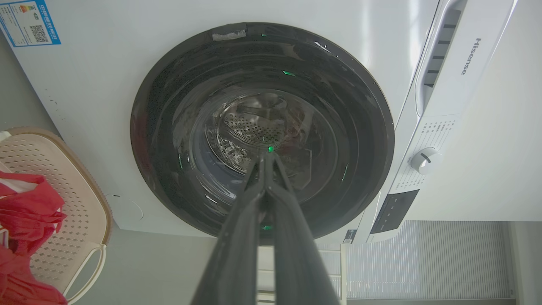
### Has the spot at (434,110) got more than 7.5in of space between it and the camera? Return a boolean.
True

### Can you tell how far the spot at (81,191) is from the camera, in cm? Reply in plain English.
The camera sees the spot at (81,191) at a depth of 41.4cm.

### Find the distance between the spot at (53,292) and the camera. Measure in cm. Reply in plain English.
Looking through the camera, the spot at (53,292) is about 31.6cm away.

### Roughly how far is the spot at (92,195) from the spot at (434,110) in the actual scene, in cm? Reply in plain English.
The Euclidean distance from the spot at (92,195) to the spot at (434,110) measures 72.0cm.

